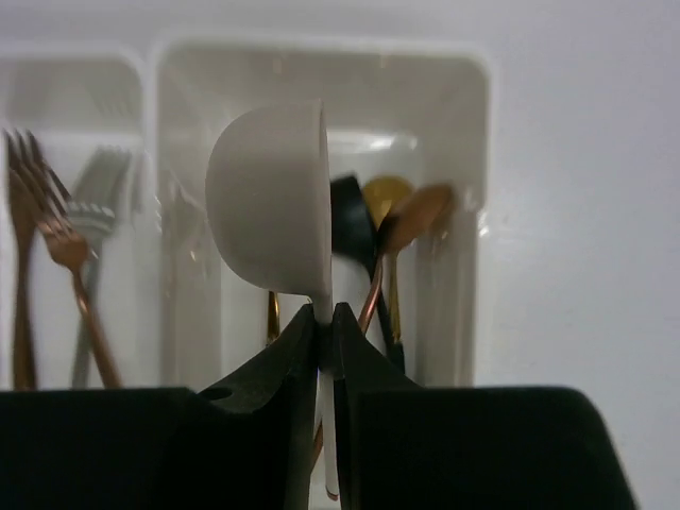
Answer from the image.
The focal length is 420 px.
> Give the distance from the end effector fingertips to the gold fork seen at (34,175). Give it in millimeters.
217 millimeters
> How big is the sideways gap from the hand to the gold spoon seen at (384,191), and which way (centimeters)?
Right: 3.1 centimeters
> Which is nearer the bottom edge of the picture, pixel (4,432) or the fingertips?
Pixel (4,432)
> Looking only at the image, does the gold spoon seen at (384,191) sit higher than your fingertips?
Yep
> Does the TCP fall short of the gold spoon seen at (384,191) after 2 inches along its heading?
Yep
